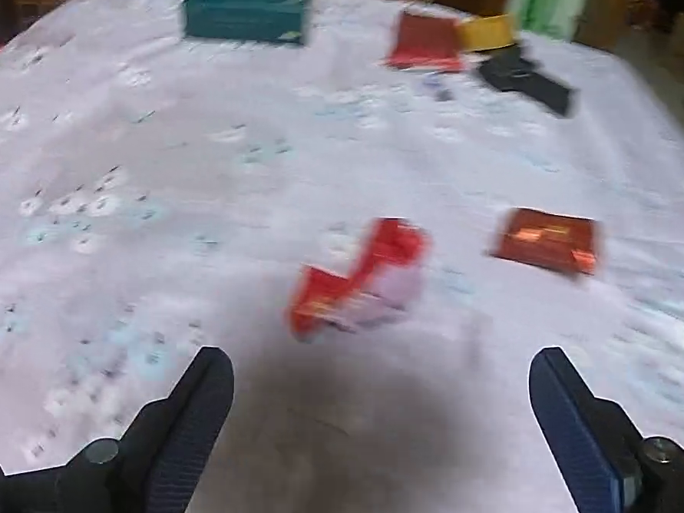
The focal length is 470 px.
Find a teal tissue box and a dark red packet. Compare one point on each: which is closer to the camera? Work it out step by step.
Teal tissue box: pixel (248, 10), depth ~ 45.1 cm
Dark red packet: pixel (547, 240), depth ~ 28.5 cm
Depths: 28.5 < 45.1
Closer to the camera: dark red packet
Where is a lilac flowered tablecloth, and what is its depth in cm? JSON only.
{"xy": [156, 148], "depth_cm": 33.4}
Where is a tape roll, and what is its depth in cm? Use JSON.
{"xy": [486, 31], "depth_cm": 51.9}
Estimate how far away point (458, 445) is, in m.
0.211
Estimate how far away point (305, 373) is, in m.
0.228
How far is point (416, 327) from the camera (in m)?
0.259
